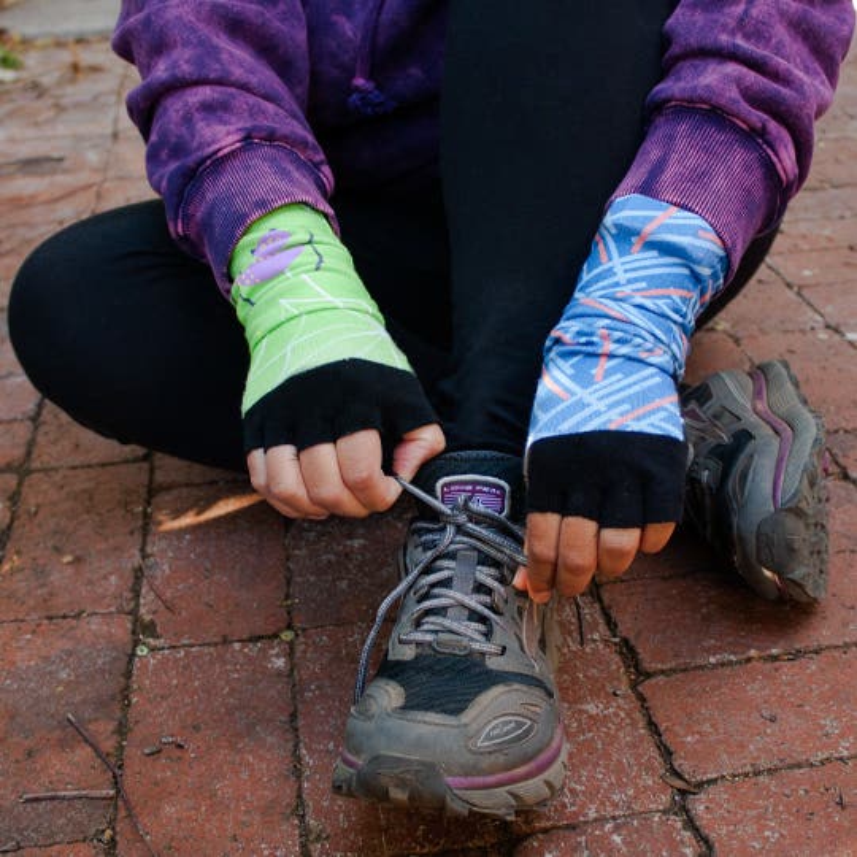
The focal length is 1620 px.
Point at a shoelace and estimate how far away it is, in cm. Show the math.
Location: (443, 572)
Edges: (356, 702), (495, 513)
Size in the image = √((495 - 356)² + (702 - 513)²) = 235 px
Real size ≈ 12.5 cm
Distance = focal length × real size / size in the image = 1620 × 12.5 / 235 = 86.2 cm
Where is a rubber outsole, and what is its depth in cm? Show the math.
Location: (795, 516)
Edges: (789, 367), (792, 599)
Size in the image = √((792 - 789)² + (599 - 367)²) = 232 px
Real size ≈ 13.2 cm
Distance = focal length × real size / size in the image = 1620 × 13.2 / 232 = 92.2 cm
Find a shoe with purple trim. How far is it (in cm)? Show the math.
Location: (457, 665)
Edges: (448, 811), (473, 456)
Size in the image = √((473 - 448)² + (811 - 456)²) = 356 px
Real size ≈ 18.2 cm
Distance = focal length × real size / size in the image = 1620 × 18.2 / 356 = 82.8 cm
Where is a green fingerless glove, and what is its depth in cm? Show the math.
Location: (316, 338)
Edges: (265, 215), (354, 430)
Size in the image = √((354 - 265)² + (430 - 215)²) = 233 px
Real size ≈ 12.0 cm
Distance = focal length × real size / size in the image = 1620 × 12.0 / 233 = 83.4 cm
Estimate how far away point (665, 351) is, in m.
0.83
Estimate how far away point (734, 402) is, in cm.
102.3
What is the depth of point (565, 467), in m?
0.79
